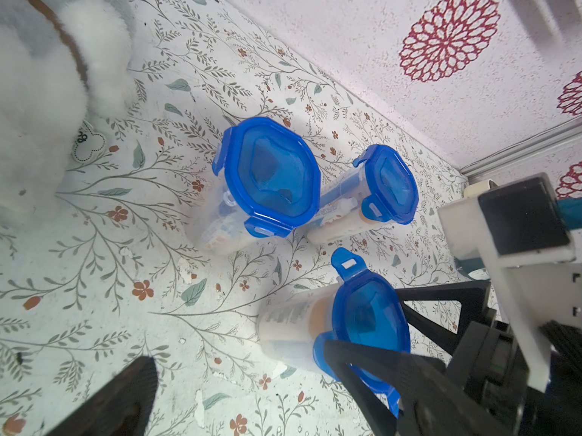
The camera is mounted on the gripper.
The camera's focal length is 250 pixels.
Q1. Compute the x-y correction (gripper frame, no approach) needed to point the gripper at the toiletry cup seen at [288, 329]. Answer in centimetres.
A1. 0.4 cm to the right, 10.5 cm down.

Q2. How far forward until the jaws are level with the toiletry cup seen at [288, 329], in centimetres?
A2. 11.1 cm.

